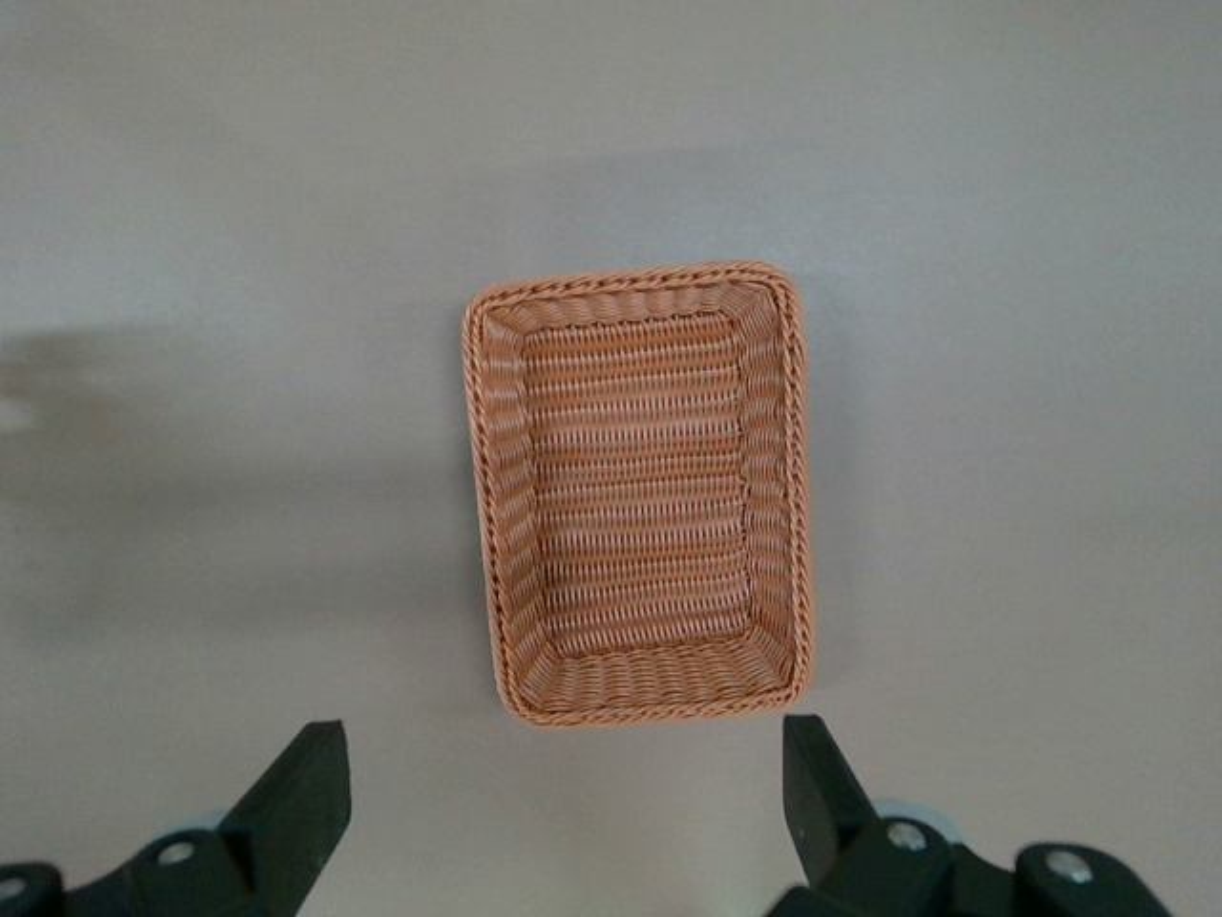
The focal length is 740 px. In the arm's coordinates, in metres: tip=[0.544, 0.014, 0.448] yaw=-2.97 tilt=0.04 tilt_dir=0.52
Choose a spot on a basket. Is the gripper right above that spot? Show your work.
Basket: at (795, 478)
Spot straight below the gripper: (619, 464)
Offset right in the image ≈ 0.129 m
Offset up in the image ≈ -0.003 m
Image right, in the arm's axes = (cos(yaw), sin(yaw)) = (cos(-2.97), sin(-2.97)) = (-0.985, -0.171)
Image up, in the arm's axes = (-sin(yaw), cos(yaw)) = (0.171, -0.985)
Move = offset right × image right + offset up × image up = 0.129 × (-0.985, -0.171) + (-0.003) × (0.171, -0.985) = (-0.128, -0.019) m
Target = tip + move = (0.544, 0.014) + (-0.128, -0.019) = (0.416, -0.005) m
Length of the move = √((-0.128)² + (-0.019)²) = 0.129 m
Lined up (within 0.02 m)? 0.129 ≥ 0.02, so no
